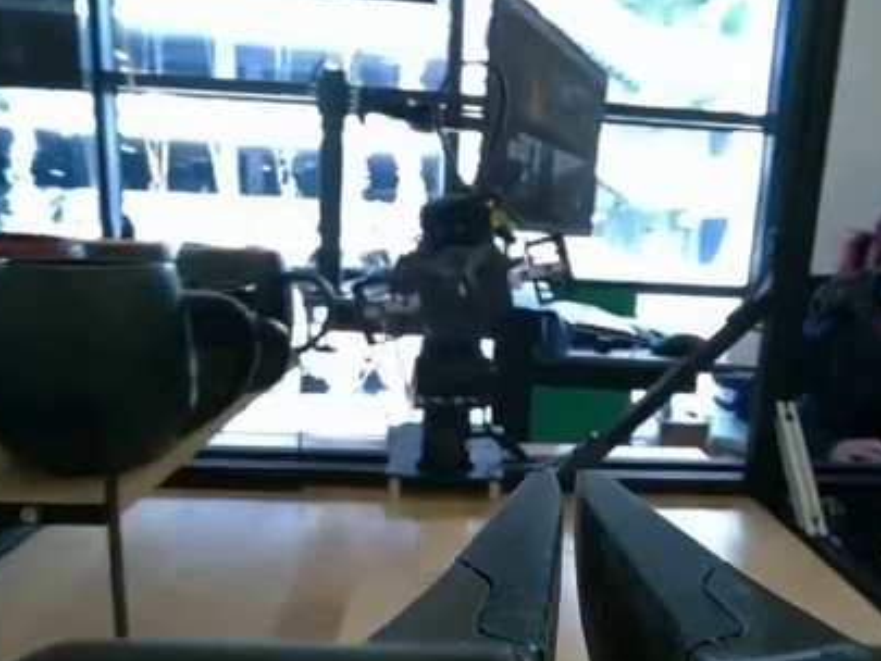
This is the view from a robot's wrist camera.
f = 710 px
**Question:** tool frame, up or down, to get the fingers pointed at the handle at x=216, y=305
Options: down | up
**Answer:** down

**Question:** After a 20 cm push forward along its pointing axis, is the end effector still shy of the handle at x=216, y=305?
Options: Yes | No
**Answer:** Yes

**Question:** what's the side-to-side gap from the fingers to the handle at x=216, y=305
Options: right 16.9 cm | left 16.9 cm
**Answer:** left 16.9 cm

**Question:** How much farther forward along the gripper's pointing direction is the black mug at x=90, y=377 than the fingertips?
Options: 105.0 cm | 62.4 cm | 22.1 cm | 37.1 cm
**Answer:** 22.1 cm

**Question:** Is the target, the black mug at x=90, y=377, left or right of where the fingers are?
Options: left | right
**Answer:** left

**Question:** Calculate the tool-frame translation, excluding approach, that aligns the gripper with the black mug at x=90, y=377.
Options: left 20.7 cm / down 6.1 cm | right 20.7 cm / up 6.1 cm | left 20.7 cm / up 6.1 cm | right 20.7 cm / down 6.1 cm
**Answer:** left 20.7 cm / down 6.1 cm

